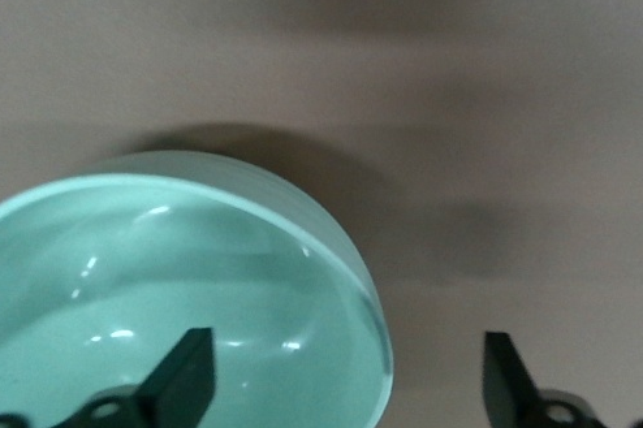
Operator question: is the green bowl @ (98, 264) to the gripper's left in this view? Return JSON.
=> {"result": true}
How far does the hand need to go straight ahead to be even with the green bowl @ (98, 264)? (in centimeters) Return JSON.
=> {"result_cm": 2.2}
